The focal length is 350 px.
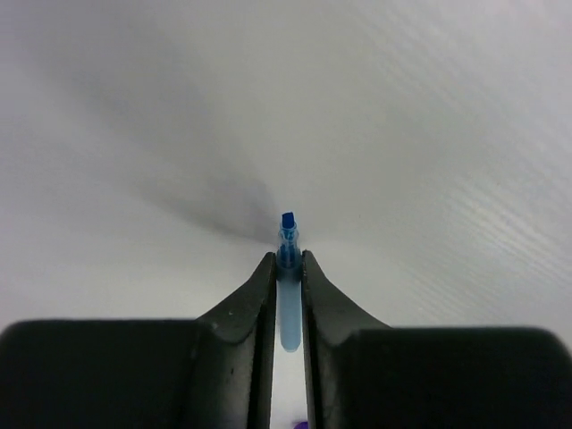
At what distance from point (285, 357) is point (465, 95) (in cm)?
17.4

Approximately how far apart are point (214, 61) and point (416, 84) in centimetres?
6.4

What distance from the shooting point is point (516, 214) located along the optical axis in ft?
0.477

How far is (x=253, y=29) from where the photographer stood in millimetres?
102

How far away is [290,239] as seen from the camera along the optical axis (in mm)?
138

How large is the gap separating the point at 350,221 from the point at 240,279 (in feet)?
0.204

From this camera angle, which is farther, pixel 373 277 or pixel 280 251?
pixel 373 277

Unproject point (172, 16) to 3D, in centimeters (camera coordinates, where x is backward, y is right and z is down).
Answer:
(-10.0, -3.4, -5.8)

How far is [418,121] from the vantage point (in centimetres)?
12.0

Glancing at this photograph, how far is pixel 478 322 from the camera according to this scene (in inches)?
7.63

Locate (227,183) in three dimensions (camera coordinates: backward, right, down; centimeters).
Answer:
(-13.6, -2.5, -1.3)

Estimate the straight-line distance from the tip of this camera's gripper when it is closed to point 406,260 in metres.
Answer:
0.057

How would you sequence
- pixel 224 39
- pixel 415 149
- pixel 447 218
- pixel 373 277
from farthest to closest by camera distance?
pixel 373 277, pixel 447 218, pixel 415 149, pixel 224 39

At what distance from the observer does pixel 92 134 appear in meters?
0.123

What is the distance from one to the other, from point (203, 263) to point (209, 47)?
0.313 ft

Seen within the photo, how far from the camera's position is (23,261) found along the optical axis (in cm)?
16.5

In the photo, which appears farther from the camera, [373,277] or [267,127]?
[373,277]

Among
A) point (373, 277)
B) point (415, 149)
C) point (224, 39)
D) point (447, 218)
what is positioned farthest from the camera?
point (373, 277)

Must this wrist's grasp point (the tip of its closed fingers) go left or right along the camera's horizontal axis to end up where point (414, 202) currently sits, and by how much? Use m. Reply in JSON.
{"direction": "right", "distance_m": 0.052}

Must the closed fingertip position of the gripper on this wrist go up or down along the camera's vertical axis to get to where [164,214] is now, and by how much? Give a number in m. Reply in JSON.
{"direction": "up", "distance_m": 0.019}

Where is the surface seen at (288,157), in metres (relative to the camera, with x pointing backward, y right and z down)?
(-0.129, -0.001, -0.021)

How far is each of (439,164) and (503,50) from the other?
0.135ft

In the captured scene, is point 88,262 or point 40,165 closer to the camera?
point 40,165

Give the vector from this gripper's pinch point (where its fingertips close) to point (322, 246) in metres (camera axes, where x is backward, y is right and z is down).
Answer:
(-0.008, 0.016, -0.005)

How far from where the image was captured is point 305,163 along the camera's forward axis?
13.0 cm

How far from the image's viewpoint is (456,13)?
0.099 m
